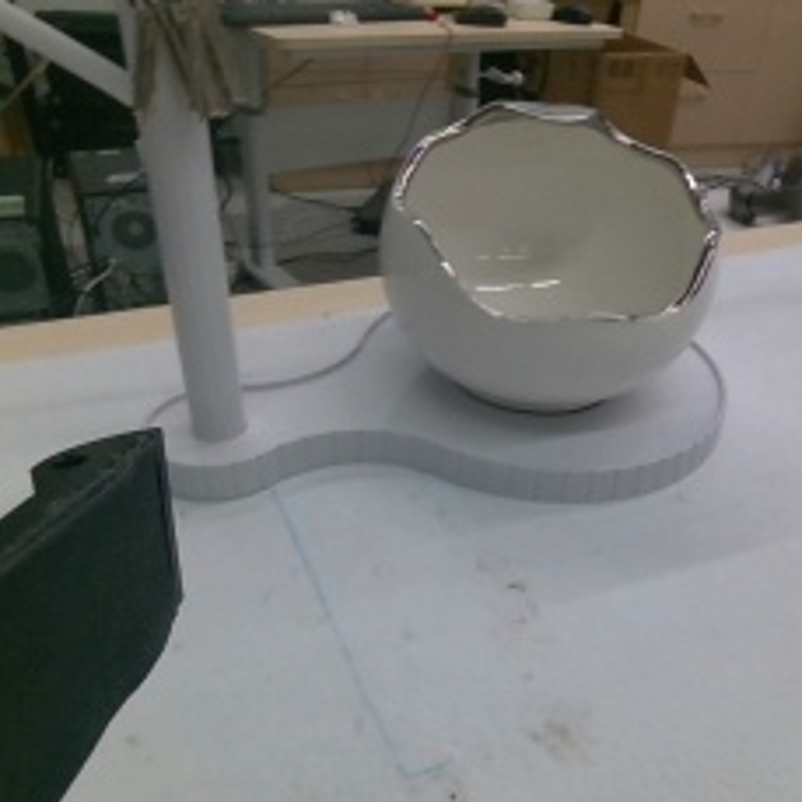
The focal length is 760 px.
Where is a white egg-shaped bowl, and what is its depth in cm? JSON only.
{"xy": [551, 229], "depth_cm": 35.6}
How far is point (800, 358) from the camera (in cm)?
40.0
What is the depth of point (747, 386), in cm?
37.1
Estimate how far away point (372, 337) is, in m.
0.365
